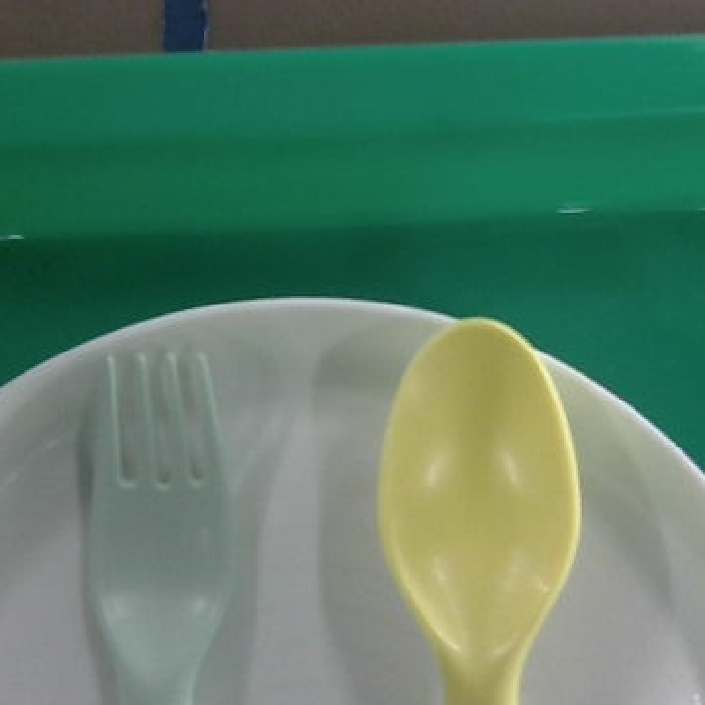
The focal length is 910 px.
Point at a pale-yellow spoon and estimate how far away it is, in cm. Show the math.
Location: (478, 500)
Endpoints: (384, 551), (576, 551)
Size in pixels = 576 − 384 = 192 px
Actual size ≈ 3.3 cm
Depth = focal length × actual size ÷ size in pixels = 910 × 3.3 ÷ 192 = 15.6 cm
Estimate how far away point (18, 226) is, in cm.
17.3
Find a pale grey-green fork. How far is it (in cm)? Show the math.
Location: (157, 588)
Endpoints: (85, 565), (232, 565)
Size in pixels = 232 − 85 = 147 px
Actual size ≈ 2.6 cm
Depth = focal length × actual size ÷ size in pixels = 910 × 2.6 ÷ 147 = 16.1 cm
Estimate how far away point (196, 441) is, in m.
0.166
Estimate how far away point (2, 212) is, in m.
0.169
